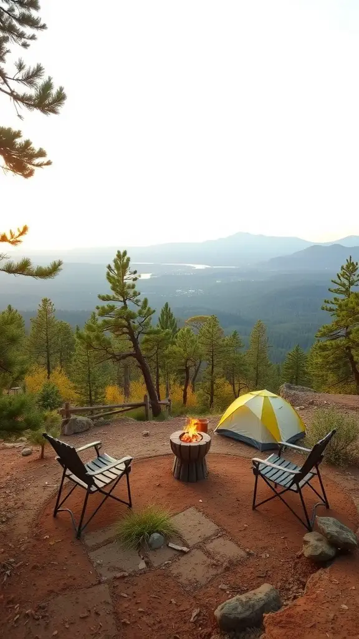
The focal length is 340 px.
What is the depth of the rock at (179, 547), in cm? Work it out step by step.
Endpoints: (167, 545), (189, 551)
True span ≈ 30.2 cm
Apparent span = √((189 - 167)² + (551 - 545)²) = 23 px
Depth = focal length · true span / apparent span = 340 · 30.2 / 23 = 446.4 cm
